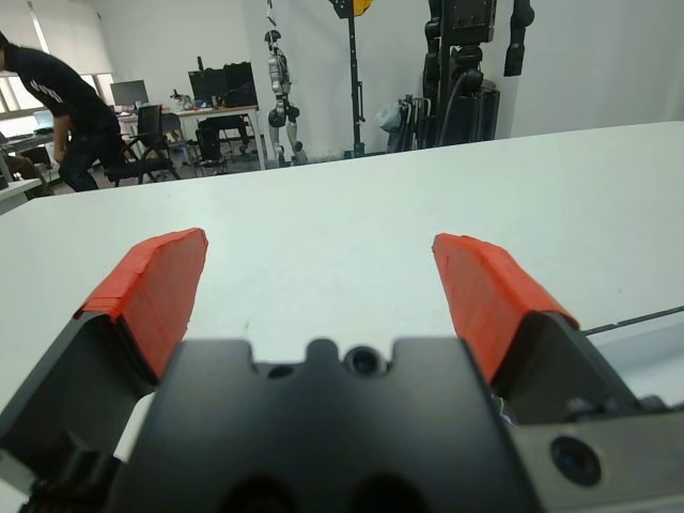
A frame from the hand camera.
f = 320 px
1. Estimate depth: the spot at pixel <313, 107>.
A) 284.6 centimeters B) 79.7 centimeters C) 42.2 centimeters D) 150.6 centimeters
A) 284.6 centimeters
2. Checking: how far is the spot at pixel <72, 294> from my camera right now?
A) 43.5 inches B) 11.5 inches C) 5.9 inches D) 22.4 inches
B) 11.5 inches
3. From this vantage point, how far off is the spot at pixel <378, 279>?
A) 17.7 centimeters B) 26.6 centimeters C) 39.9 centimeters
B) 26.6 centimeters
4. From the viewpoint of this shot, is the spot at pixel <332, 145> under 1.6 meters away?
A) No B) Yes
A) No
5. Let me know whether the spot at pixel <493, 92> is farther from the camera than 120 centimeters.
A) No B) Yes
B) Yes
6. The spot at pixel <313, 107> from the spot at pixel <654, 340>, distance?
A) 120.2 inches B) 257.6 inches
A) 120.2 inches
